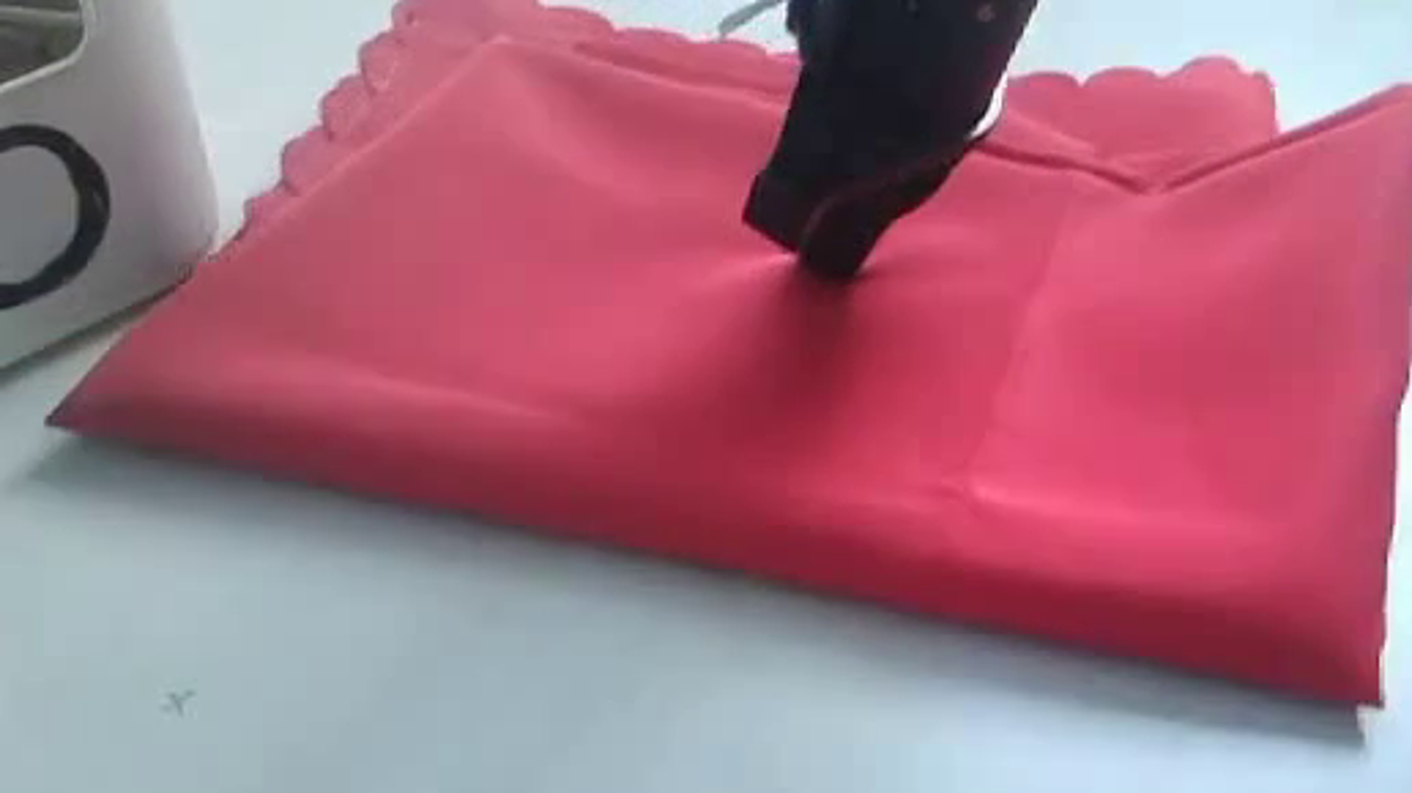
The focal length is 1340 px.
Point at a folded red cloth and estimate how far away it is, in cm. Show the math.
Position in the image: (682, 381)
Opposite edges: (235, 237), (1401, 399)
Apparent size = sqrt((1401 - 235)^2 + (399 - 237)^2) = 1177 px
True size ≈ 40.0 cm
Distance = focal length * true size / apparent size = 1340 * 40.0 / 1177 = 45.5 cm
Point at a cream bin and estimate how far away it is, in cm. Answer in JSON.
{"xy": [83, 165], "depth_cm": 43.5}
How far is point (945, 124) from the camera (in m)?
0.399
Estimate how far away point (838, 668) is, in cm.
38.3
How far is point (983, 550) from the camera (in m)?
0.397
